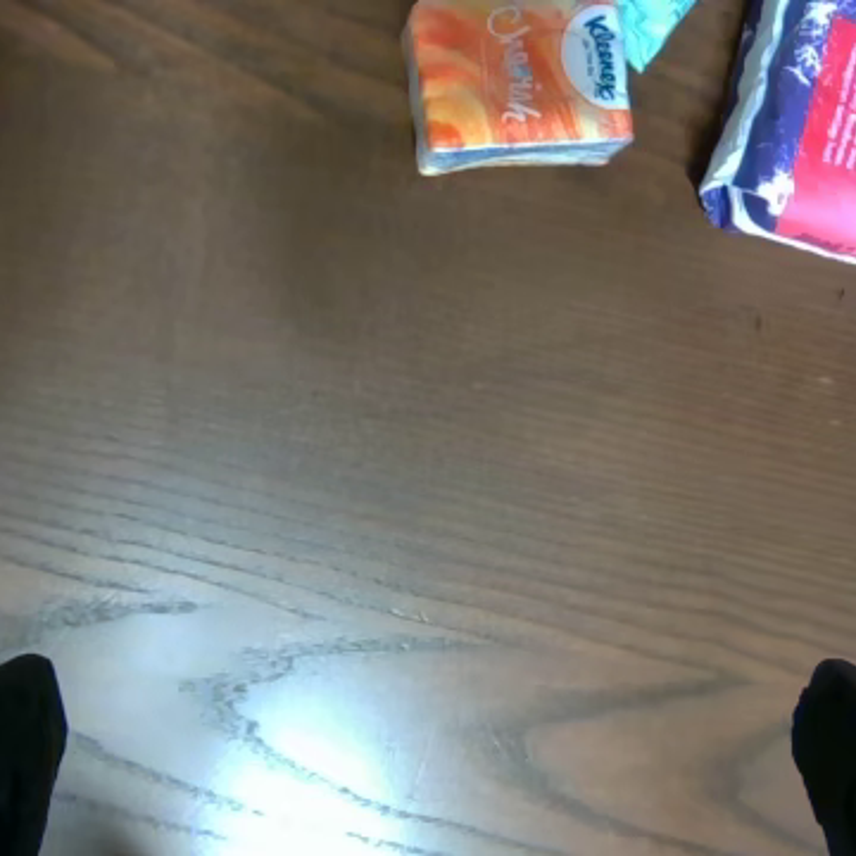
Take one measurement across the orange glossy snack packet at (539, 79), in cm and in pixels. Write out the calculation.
Physical size: about 7.3 cm
Edge pixels: (413, 88), (626, 74)
Size in pixels = sqrt((626 - 413)^2 + (88 - 74)^2) = 213 px
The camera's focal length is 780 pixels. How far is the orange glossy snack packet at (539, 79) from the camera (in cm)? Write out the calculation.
Depth = focal length * physical size / size in pixels = 780 * 7.3 / 213 = 26.7 cm
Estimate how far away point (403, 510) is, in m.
0.295
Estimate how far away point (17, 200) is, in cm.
26.7
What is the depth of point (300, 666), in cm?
29.6
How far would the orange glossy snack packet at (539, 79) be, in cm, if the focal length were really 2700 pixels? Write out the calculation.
Depth = focal length * physical size / size in pixels = 2700 * 7.3 / 213 = 92.5 cm
